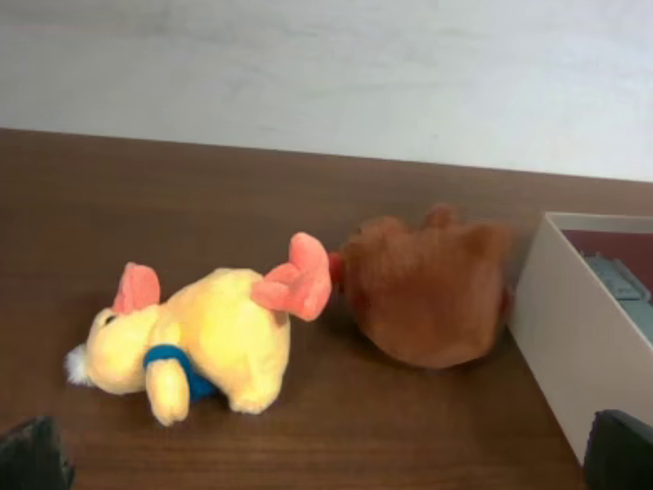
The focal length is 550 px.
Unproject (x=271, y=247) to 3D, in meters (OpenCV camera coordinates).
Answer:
(-0.046, 0.002, 0.457)

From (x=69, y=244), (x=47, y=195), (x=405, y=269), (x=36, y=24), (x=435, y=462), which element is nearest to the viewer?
(x=435, y=462)

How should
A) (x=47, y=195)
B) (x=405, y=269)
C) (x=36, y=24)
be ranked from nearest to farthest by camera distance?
1. (x=405, y=269)
2. (x=47, y=195)
3. (x=36, y=24)

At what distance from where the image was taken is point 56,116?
0.614 metres

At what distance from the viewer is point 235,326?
286 millimetres

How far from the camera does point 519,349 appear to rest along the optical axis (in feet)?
1.230

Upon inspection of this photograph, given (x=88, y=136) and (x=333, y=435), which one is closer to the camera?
(x=333, y=435)

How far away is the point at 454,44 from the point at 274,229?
0.283m

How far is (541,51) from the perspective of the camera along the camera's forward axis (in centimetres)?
57.8

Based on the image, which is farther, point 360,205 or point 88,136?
point 88,136

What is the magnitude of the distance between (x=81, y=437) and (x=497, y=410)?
0.776 feet

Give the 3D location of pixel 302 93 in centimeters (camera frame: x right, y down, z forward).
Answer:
(-2.6, -16.8, 60.4)

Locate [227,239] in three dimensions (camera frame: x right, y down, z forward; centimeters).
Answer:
(-8.3, -0.5, 46.2)

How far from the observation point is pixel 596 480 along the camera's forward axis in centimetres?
9.2

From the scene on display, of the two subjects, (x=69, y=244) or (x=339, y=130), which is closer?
(x=69, y=244)

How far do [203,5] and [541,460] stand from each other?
0.507 m

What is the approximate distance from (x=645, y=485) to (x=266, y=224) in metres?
0.427

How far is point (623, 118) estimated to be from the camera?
0.616 meters

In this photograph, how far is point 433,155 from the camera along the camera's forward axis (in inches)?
25.31

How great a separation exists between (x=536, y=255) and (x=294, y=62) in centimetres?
34.9

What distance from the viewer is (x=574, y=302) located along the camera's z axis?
1.026 feet

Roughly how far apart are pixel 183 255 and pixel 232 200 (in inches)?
4.00

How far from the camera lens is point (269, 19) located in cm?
56.2
